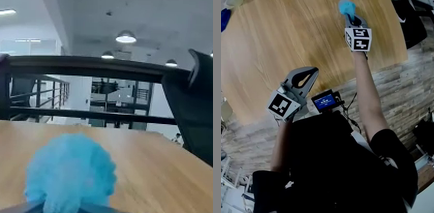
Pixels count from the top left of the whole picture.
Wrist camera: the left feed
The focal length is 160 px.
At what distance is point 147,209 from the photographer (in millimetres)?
195

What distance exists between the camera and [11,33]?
431.6 cm

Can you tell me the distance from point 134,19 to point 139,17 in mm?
166

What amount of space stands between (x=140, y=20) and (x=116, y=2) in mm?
1240

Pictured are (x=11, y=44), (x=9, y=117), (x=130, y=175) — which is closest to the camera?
(x=130, y=175)

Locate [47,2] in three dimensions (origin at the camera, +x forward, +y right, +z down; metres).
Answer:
(2.031, -0.794, -1.607)

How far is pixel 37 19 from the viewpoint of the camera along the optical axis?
14.376 feet

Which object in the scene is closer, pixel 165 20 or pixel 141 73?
pixel 141 73

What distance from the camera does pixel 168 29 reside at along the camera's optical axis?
555.5 cm

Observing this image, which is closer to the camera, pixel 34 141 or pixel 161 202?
pixel 161 202

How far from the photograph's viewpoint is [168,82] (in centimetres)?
54.2

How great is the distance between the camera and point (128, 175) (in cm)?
28.3

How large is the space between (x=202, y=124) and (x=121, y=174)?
0.389m

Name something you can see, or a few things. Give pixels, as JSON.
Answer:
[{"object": "blue trash", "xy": [71, 176]}]

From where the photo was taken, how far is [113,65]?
2.110 ft

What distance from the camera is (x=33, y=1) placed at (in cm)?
400.7

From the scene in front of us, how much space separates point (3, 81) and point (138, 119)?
2.068 feet

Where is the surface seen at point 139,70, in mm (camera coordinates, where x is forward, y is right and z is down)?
(667, 137, -147)
